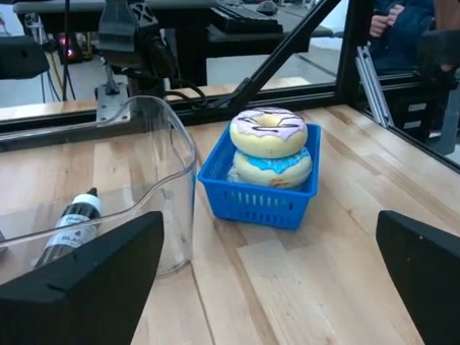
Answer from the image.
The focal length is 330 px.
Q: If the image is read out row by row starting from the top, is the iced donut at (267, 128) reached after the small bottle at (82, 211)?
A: no
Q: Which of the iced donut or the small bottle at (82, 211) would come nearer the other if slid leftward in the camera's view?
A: the iced donut
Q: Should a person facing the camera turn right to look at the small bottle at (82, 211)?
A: yes
